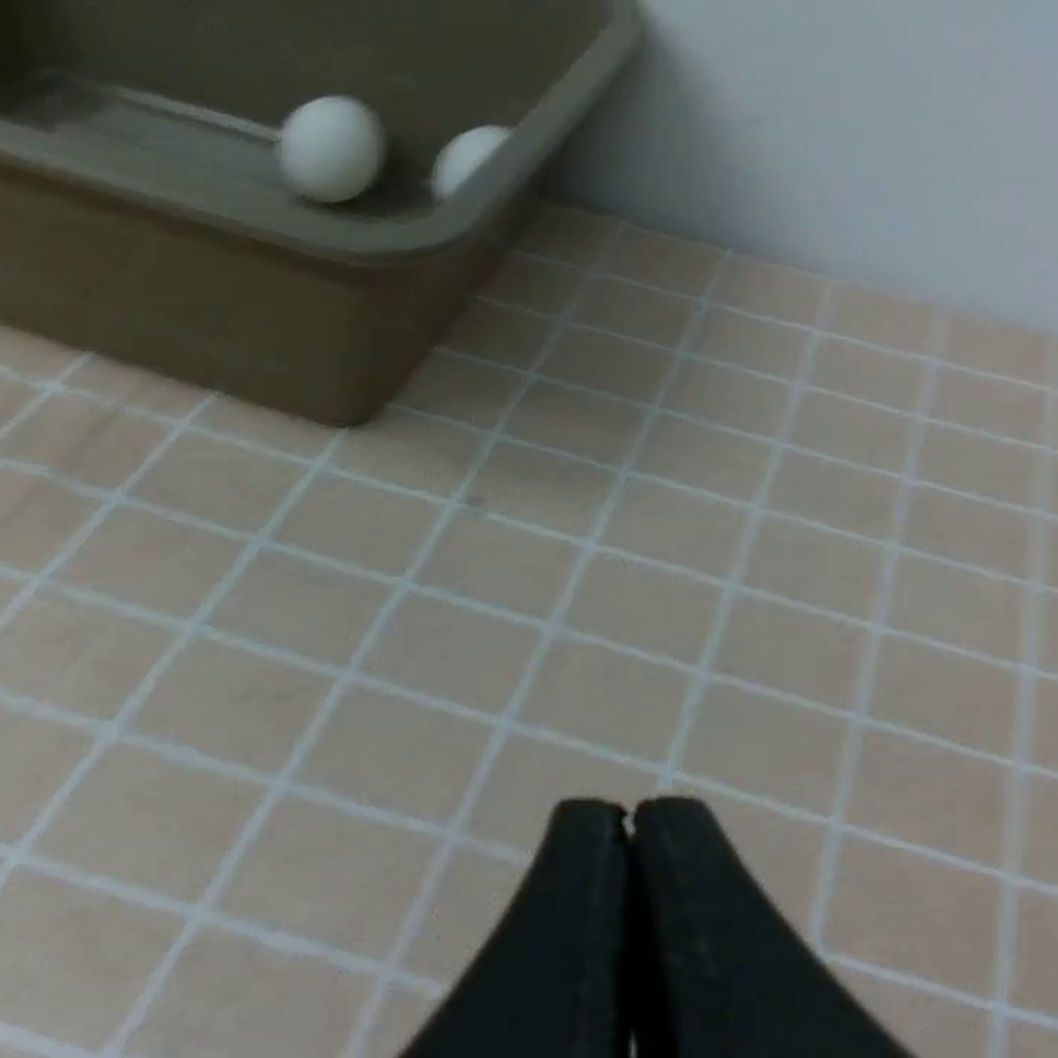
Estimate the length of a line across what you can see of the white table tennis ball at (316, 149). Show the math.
True size ≈ 4.3 cm
Endpoints: (276, 149), (384, 149)
Size in pixels = 384 − 276 = 108 px
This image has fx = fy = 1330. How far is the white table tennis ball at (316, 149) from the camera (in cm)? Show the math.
Depth = focal length × true size / size in pixels = 1330 × 4.3 / 108 = 53.0 cm
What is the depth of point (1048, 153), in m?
0.512
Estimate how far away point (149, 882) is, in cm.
32.1
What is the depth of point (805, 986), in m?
0.083
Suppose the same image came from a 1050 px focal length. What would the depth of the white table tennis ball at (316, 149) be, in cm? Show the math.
Depth = focal length × true size / size in pixels = 1050 × 4.3 / 108 = 41.8 cm
